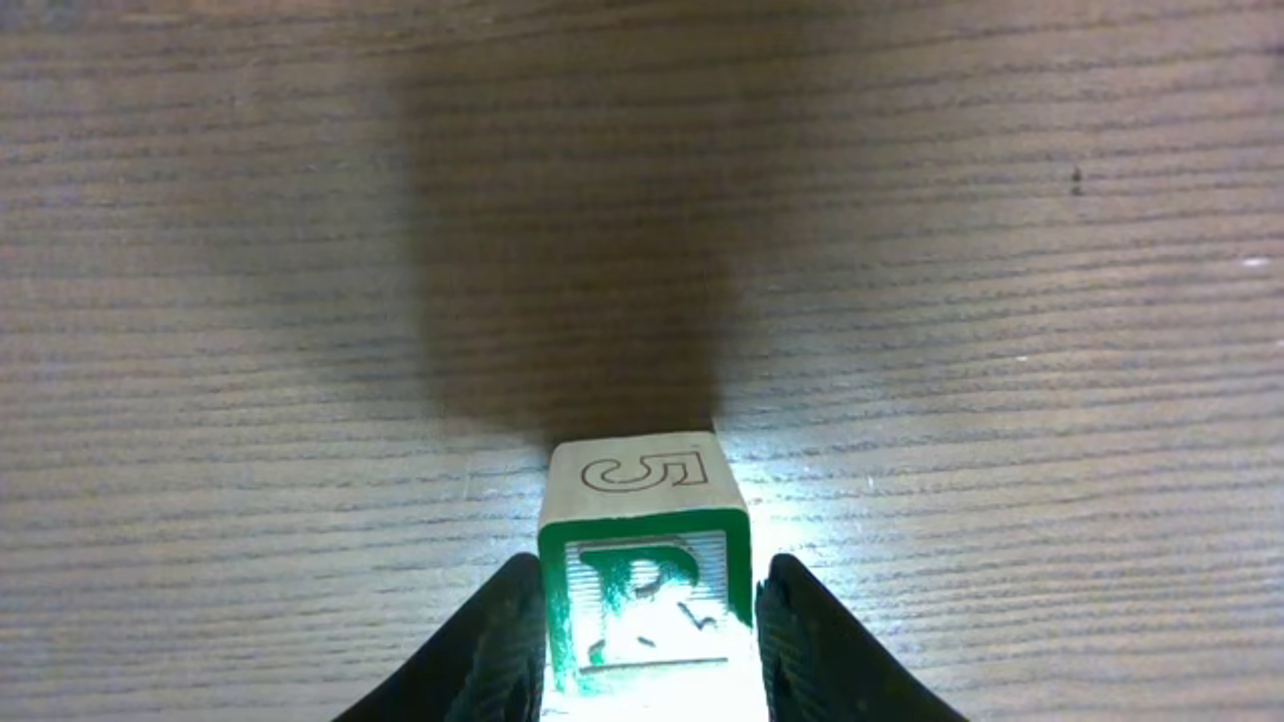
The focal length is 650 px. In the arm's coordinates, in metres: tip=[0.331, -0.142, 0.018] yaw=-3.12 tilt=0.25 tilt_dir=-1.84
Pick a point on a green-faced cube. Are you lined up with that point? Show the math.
Green-faced cube: at (645, 518)
Spot straight below the gripper: (640, 592)
Offset right in the image ≈ 0.000 m
Offset up in the image ≈ 0.015 m
Image right, in the arm's axes = (cos(yaw), sin(yaw)) = (cos(-3.12), sin(-3.12)) = (-1.000, -0.022)
Image up, in the arm's axes = (-sin(yaw), cos(yaw)) = (0.022, -1.000)
Move = offset right × image right + offset up × image up = 0.000 × (-1.000, -0.022) + 0.015 × (0.022, -1.000) = (0.000, -0.015) m
New position = tip + move = (0.331, -0.142) + (0.000, -0.015) = (0.331, -0.157) m
Distance to move = √(0.000² + (-0.015)²) = 0.015 m
Lined up (within 0.02 m)? 0.015 < 0.02, so yes
